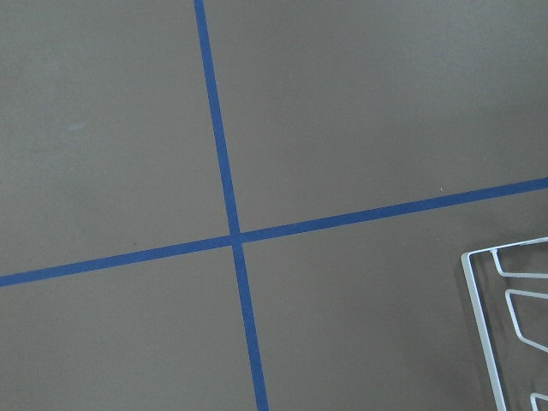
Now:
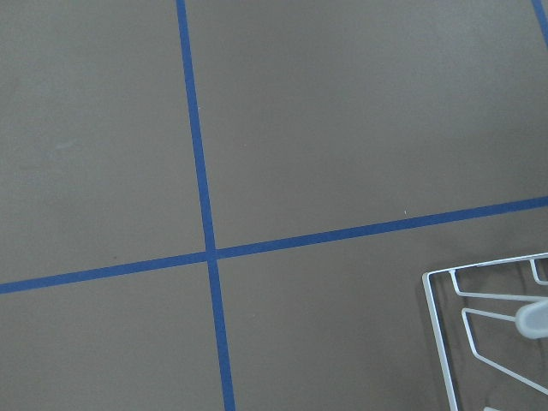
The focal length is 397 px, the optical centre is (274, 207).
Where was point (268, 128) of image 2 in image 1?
[292, 103]
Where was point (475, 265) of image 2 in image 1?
[518, 243]
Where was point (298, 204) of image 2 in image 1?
[326, 183]
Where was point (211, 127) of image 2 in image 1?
[231, 103]
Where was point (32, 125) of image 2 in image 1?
[41, 106]
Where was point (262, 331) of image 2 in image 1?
[292, 318]
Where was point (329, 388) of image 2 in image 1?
[365, 376]
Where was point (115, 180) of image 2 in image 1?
[131, 162]
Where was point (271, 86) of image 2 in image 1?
[294, 57]
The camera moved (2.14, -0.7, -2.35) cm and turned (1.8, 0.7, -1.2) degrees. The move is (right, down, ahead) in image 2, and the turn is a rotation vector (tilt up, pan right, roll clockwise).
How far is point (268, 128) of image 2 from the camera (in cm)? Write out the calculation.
Same point in image 1: (292, 103)
Lens distortion: small
Without the rotation = (292, 103) rotated by (-1.8, -0.7, 1.2) degrees = (289, 117)
Parallax in x = 289 - 268 = 21 px
Pixels from centre = 289 - 274 = 15 px
Depth = (focal length * move right - pixels from centre * move ahead) / parallax = (397 * 2.14 - 15 * (-2.35)) / 21 = (849.58 - (-35.25)) / 21 = 884.83 / 21 = 42.1 cm
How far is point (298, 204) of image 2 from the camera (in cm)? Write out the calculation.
Same point in image 1: (326, 183)
Lens distortion: small
Without the rotation = (326, 183) rotated by (-1.8, -0.7, 1.2) degrees = (321, 197)
Parallax in x = 321 - 298 = 23 px
Pixels from centre = 321 - 274 = 47 px
Depth = (focal length * move right - pixels from centre * move ahead) / parallax = (397 * 2.14 - 47 * (-2.35)) / 23 = (849.58 - (-110.45)) / 23 = 960.03 / 23 = 41.7 cm
